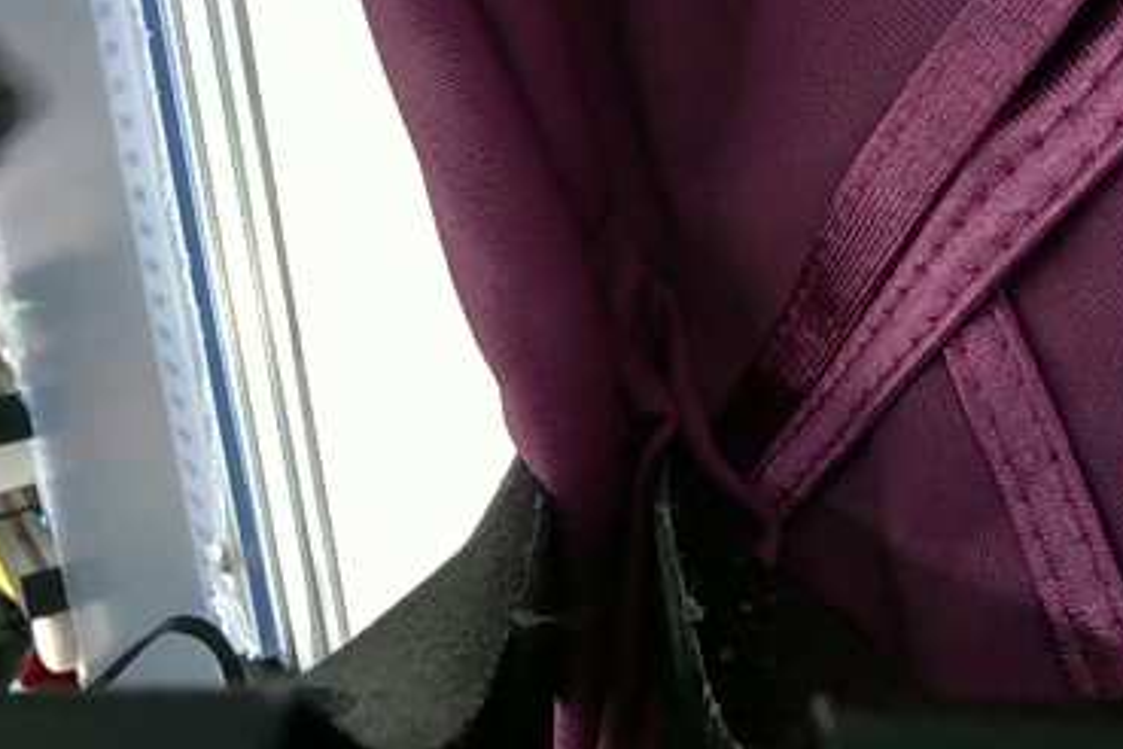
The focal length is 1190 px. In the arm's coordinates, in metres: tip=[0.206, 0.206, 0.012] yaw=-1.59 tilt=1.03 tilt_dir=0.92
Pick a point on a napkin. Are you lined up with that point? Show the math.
Napkin: at (1084, 10)
Going straight down, the gripper lands at: (669, 461)
Offset right in the image: about 0.053 m
Offset up in the image: about 0.061 m
Image right, in the arm's axes = (cos(yaw), sin(yaw)) = (cos(-1.59), sin(-1.59)) = (-0.019, -1.000)
Image up, in the arm's axes = (-sin(yaw), cos(yaw)) = (1.000, -0.019)
Move = offset right * image right + offset up * image up = 0.053 * (-0.019, -1.000) + 0.061 * (1.000, -0.019) = (0.060, -0.054) m
Goal = tip + move = (0.206, 0.206) + (0.060, -0.054) = (0.266, 0.152) m
Length of the move = sqrt(0.060^2 + (-0.054)^2) = 0.081 m
Lined up (within 0.02 m)? 0.081 >= 0.02, so no
